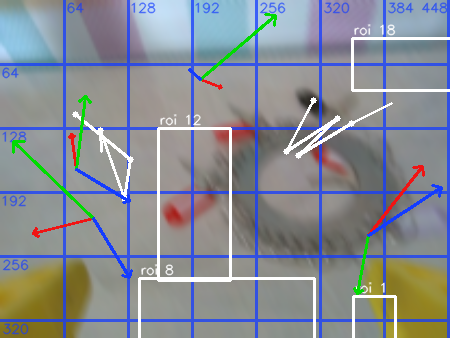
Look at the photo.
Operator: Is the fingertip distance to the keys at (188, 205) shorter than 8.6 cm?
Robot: No
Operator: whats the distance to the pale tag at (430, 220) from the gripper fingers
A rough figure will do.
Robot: 19 cm
